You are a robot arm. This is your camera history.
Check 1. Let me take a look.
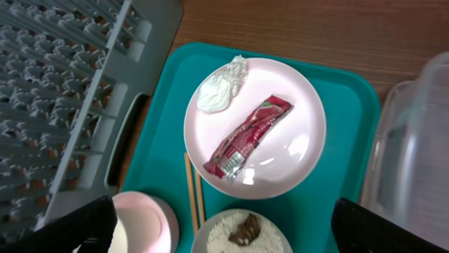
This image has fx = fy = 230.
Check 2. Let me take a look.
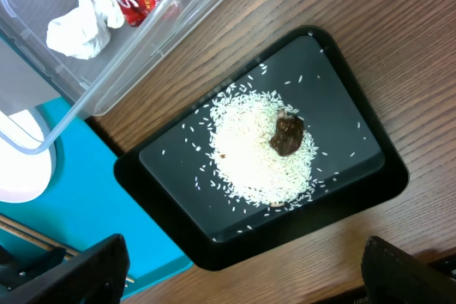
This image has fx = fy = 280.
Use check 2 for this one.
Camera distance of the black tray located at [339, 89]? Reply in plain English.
Seen from the camera, the black tray located at [339, 89] lies at a depth of 275 millimetres.
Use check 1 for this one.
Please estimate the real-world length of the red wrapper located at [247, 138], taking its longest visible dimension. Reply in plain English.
Judging from the image, the red wrapper located at [247, 138] is about 131 millimetres long.
